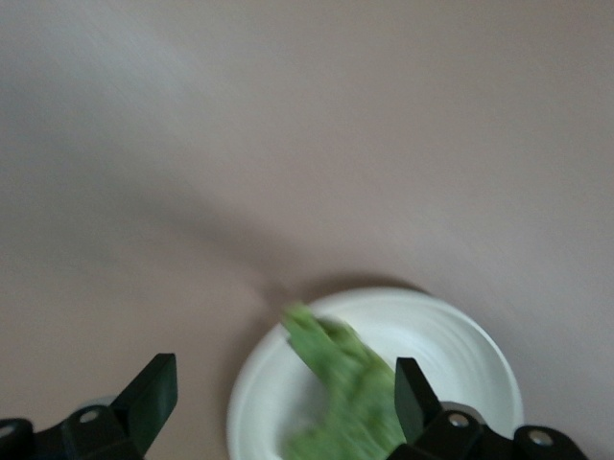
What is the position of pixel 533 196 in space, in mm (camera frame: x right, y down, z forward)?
(157, -26, 258)

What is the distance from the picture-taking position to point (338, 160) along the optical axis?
0.813 ft

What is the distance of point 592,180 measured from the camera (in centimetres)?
25.9

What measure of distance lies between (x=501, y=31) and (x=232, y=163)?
0.648 ft

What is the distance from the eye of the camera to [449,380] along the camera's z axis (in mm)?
261

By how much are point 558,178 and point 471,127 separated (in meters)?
0.073

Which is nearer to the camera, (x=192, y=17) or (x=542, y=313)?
(x=192, y=17)

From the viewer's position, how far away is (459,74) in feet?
0.804

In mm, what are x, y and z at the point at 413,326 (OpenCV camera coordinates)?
(70, 63, 252)

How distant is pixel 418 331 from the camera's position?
0.253 metres

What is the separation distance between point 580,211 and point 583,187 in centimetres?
1.7

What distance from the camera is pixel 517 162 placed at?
0.835ft

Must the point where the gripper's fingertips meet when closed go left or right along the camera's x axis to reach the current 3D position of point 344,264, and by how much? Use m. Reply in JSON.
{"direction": "right", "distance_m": 0.034}

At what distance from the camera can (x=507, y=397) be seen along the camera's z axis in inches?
9.86

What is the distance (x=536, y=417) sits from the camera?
28.0cm

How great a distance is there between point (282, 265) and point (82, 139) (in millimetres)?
153

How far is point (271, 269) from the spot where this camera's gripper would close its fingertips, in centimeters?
10.0

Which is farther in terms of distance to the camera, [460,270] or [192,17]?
[460,270]

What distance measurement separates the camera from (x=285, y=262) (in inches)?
10.03

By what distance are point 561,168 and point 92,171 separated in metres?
0.317

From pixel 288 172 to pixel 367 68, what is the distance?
0.085m

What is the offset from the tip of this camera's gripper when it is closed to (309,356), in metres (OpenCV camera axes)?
(0.010, 0.018, 0.077)

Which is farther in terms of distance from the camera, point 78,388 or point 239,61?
point 78,388

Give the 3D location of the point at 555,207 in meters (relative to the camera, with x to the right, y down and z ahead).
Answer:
(0.173, -0.019, 0.260)

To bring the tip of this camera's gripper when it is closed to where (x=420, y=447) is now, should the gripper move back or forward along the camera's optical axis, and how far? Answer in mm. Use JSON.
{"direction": "back", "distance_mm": 74}
